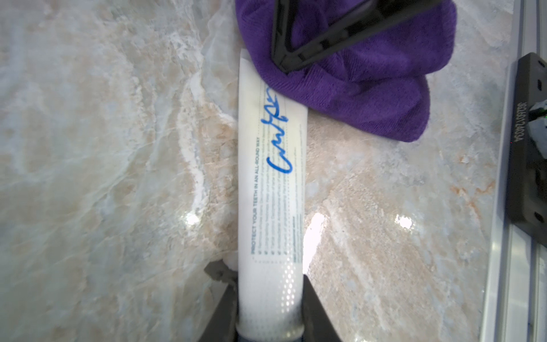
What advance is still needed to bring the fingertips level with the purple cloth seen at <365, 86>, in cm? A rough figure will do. Approximately 8 cm.
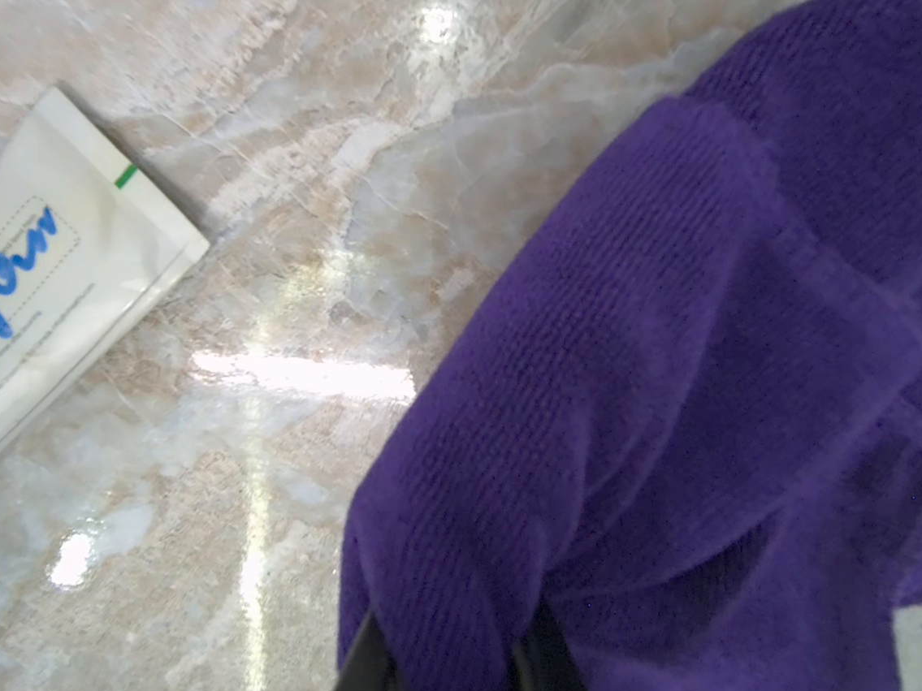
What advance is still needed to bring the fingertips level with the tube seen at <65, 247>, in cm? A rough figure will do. Approximately 7 cm.
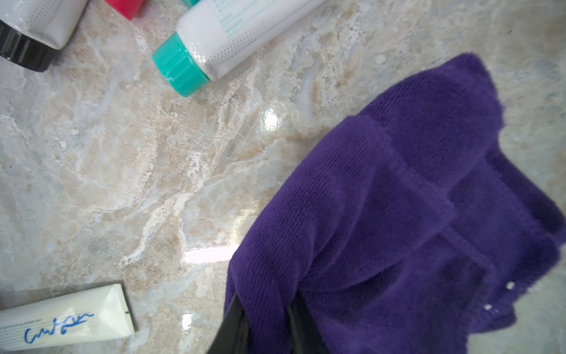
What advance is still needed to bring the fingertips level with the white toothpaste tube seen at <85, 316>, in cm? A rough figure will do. Approximately 5 cm.
